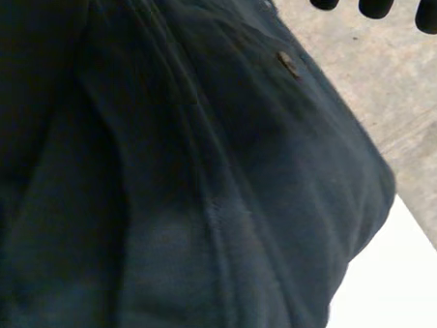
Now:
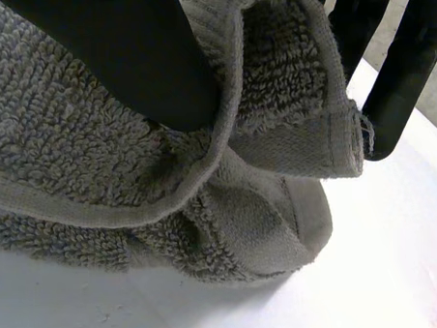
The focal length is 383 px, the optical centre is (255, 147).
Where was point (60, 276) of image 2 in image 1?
out of view
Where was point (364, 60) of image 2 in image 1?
[436, 254]
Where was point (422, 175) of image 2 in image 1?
out of view
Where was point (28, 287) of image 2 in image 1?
out of view
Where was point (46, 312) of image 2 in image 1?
out of view
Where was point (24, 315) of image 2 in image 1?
out of view
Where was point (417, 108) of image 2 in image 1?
out of view
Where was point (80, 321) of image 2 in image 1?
out of view
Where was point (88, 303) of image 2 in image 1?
out of view
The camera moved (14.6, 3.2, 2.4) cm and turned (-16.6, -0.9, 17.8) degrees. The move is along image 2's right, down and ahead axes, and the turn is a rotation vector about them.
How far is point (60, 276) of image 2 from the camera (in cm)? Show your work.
Match in image 1: out of view, so can't triangulate
Depth by eye ≈ 13.1 cm
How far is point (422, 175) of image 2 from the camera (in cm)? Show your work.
Match in image 1: out of view, so can't triangulate
Depth by eye ≈ 39.4 cm
